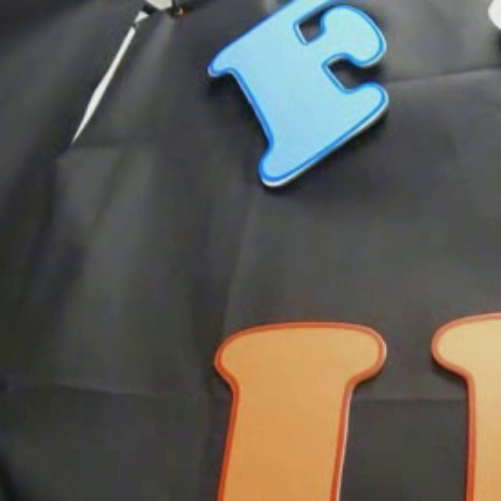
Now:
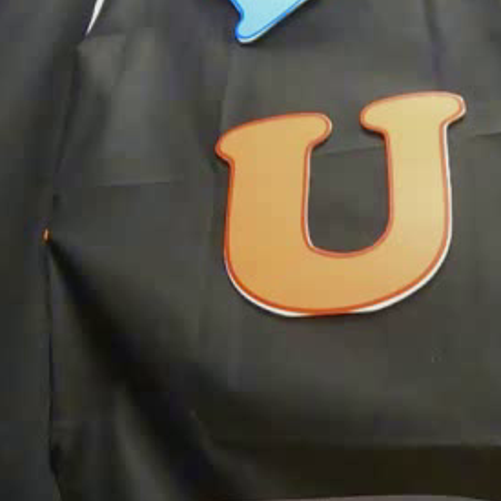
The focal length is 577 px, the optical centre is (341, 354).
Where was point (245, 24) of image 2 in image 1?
[273, 157]
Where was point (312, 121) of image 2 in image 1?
[359, 339]
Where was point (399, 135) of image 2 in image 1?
[489, 384]
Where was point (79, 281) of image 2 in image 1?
out of view
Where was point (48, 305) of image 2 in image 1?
out of view
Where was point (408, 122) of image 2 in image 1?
out of view
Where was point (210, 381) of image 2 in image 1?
out of view
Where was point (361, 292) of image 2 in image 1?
out of view
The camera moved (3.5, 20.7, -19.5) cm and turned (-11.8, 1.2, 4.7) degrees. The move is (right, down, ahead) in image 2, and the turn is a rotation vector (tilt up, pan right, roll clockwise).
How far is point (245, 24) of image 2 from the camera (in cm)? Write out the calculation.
Same point in image 1: (273, 157)
Lens distortion: too large to triangulate
Estimated depth ≈ 70.7 cm
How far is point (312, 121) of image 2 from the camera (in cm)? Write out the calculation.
Same point in image 1: (359, 339)
Lens distortion: too large to triangulate
Estimated depth ≈ 64.4 cm
